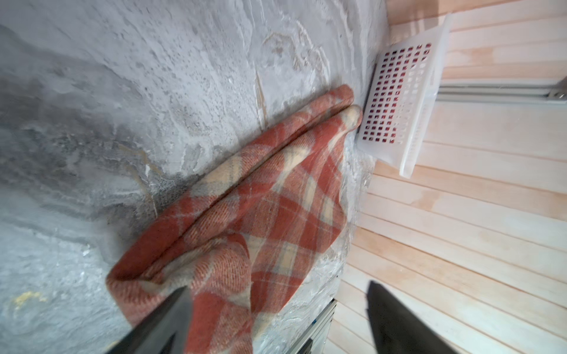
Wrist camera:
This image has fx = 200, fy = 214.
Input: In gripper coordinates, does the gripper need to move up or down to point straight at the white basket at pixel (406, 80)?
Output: up
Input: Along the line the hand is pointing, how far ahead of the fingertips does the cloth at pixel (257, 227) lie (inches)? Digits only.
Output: 4.2
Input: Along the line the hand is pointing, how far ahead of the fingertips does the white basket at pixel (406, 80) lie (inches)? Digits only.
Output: 12.8
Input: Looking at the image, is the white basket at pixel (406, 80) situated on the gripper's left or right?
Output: right
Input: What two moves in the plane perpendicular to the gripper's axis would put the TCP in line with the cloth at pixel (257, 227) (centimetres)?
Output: 2.3 to the left, 4.9 down
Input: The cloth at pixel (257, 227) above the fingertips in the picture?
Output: yes
